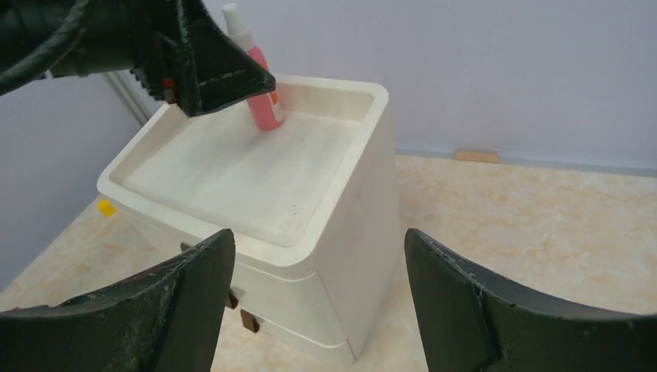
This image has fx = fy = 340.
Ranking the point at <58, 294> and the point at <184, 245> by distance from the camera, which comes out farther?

Probably the point at <58, 294>.

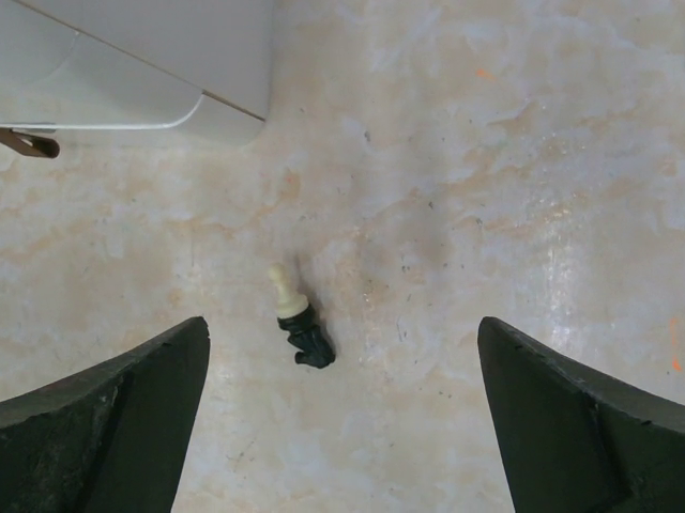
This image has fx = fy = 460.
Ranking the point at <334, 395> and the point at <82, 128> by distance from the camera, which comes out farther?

Probably the point at <334, 395>.

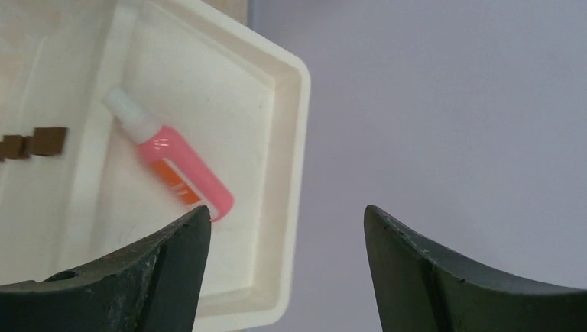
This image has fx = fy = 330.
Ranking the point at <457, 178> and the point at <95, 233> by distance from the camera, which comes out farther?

Probably the point at <457, 178>.

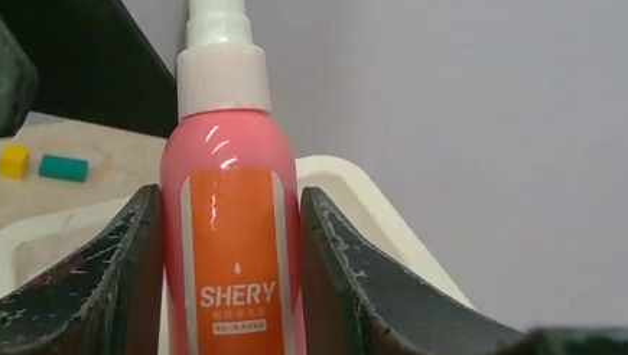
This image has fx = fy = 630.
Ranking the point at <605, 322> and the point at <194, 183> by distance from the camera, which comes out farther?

Probably the point at <605, 322>.

